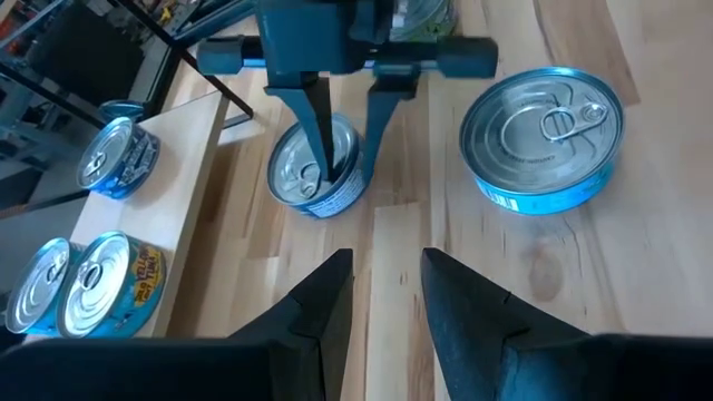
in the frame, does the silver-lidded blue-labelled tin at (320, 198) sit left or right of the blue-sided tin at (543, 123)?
left

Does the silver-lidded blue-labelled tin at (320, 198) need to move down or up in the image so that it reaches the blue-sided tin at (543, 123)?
up

